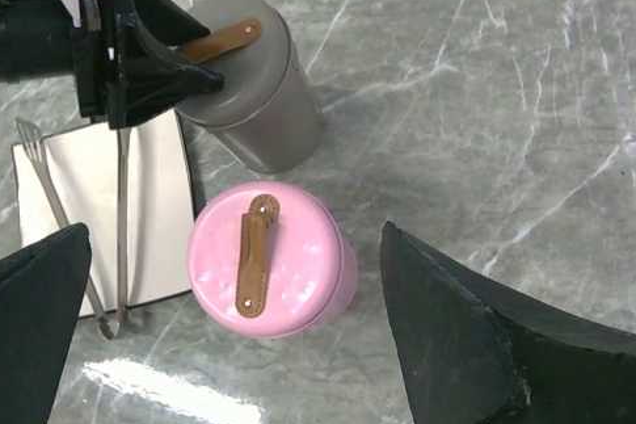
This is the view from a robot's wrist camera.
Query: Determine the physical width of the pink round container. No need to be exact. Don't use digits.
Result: Eleven centimetres
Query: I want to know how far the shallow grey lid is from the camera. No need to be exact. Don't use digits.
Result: Thirty-eight centimetres
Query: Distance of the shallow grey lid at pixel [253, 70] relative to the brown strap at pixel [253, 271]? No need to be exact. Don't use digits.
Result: Fourteen centimetres
